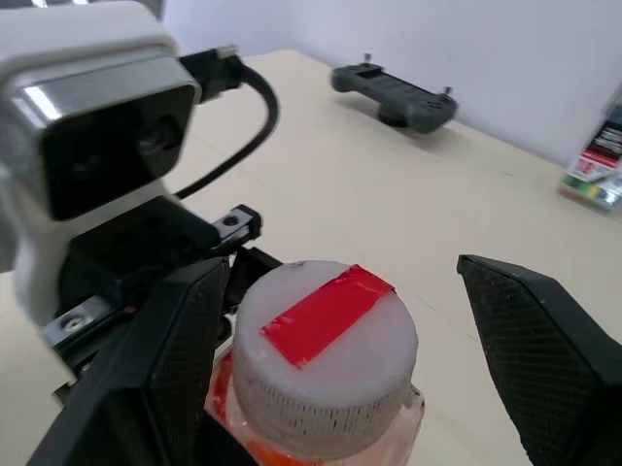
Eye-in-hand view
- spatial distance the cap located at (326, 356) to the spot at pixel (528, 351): 4 cm.
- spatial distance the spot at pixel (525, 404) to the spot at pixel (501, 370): 1 cm.
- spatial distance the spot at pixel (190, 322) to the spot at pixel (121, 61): 7 cm.
